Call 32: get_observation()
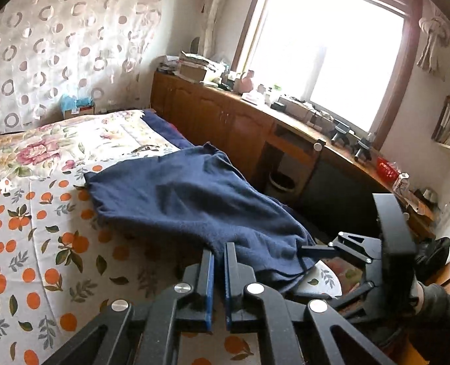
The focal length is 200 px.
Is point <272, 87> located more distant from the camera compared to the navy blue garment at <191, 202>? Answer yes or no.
yes
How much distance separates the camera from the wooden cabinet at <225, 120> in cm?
152.4 centimetres
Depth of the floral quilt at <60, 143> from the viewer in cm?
77.3 centimetres
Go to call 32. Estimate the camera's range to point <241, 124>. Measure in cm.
144.2 centimetres
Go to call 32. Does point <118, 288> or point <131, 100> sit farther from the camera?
point <131, 100>
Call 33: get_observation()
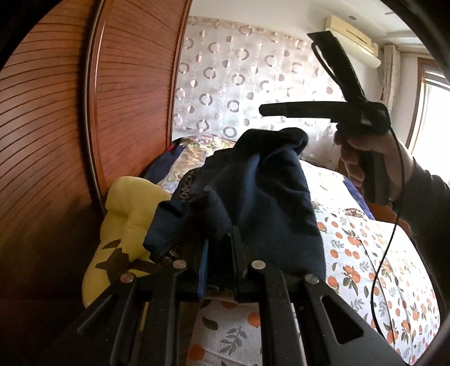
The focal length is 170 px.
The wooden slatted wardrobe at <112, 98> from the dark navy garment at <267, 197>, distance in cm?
53.5 centimetres
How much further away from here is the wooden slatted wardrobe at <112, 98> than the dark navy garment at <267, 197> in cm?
23.5 centimetres
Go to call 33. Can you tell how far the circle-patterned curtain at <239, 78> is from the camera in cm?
157.1 centimetres
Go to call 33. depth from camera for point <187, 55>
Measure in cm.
144.9 centimetres
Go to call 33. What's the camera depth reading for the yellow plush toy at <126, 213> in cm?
33.0 centimetres
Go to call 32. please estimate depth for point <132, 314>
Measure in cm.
6.0 centimetres
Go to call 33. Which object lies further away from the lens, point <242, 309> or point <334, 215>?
point <334, 215>
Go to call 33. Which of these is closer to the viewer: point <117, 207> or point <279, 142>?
point <279, 142>
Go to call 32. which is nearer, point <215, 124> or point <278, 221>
point <278, 221>
